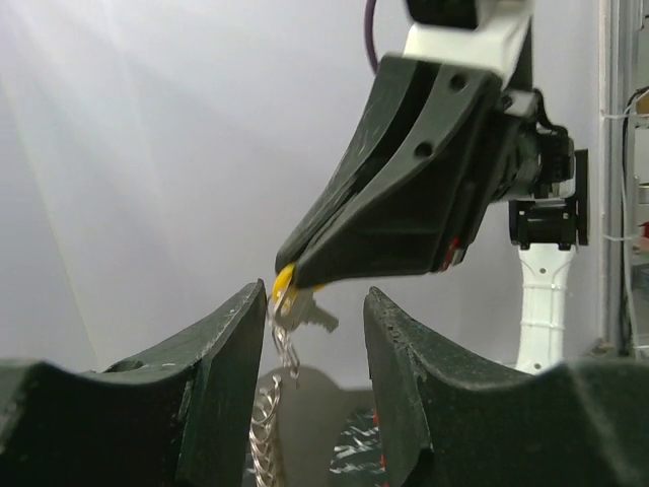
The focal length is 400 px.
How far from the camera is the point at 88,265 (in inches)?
30.84

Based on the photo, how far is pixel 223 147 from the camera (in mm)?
691

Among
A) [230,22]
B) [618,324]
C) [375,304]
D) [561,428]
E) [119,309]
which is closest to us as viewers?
[561,428]

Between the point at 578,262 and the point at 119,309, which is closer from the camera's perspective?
the point at 578,262

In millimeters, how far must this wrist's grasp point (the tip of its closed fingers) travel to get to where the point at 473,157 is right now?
107

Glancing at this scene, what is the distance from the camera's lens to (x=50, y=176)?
2.410 ft

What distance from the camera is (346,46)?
63.2 cm

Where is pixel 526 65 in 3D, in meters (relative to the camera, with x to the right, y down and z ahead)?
(0.124, -0.107, 0.232)

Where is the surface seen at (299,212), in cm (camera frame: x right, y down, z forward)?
(-3.1, -6.0, 71.5)

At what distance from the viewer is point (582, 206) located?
0.48 m

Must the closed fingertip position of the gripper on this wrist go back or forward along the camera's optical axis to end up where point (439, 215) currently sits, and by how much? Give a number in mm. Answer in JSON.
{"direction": "forward", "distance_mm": 44}

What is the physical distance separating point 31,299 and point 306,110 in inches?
23.66

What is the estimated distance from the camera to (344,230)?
0.557ft

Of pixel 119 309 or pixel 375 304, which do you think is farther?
pixel 119 309

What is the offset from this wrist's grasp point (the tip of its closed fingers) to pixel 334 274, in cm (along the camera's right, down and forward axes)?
(0.9, -0.6, 2.7)

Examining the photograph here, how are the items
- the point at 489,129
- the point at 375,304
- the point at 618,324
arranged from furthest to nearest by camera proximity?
1. the point at 618,324
2. the point at 489,129
3. the point at 375,304

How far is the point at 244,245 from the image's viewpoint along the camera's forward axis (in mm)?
741

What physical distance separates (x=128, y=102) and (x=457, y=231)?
66.8 centimetres

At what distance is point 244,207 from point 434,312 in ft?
1.36

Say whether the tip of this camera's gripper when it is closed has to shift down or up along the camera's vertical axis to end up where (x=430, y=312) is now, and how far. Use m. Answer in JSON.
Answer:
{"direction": "down", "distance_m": 0.111}

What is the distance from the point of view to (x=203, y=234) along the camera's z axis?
0.74 meters

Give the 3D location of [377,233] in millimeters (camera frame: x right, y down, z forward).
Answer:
(28, -6, 182)

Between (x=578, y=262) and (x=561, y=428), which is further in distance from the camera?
(x=578, y=262)

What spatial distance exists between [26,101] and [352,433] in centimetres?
81.9

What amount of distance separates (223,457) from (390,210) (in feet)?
0.42

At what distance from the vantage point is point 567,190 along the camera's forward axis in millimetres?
478

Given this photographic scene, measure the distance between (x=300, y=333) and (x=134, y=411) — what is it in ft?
2.49
